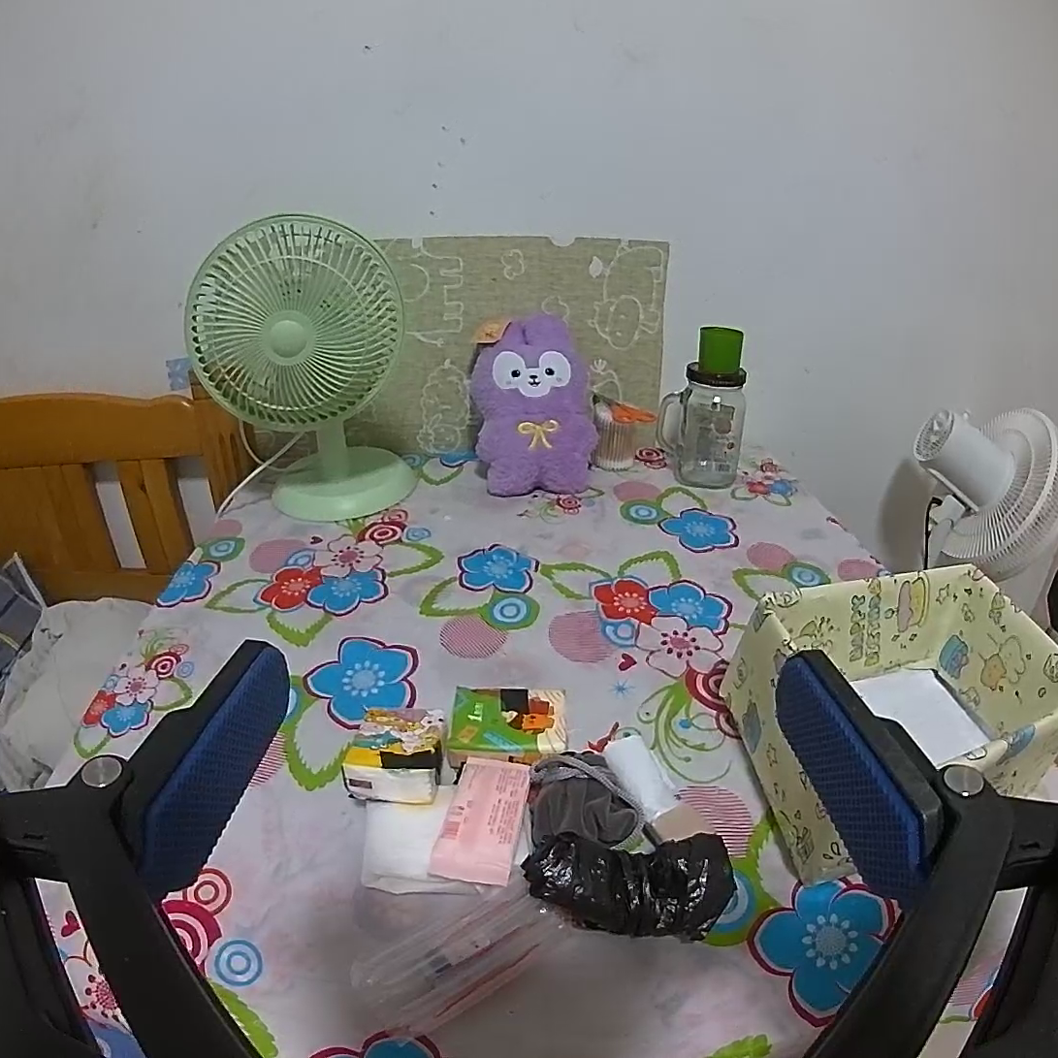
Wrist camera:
<question>What would you say the width of the purple plush toy near x=532, y=378 is?</question>
<answer>0.129 metres.</answer>
<question>Ranking the green lid near x=716, y=342 and the green fan near x=295, y=321 by distance from the camera, which comes out farther?</question>
<answer>The green lid.</answer>
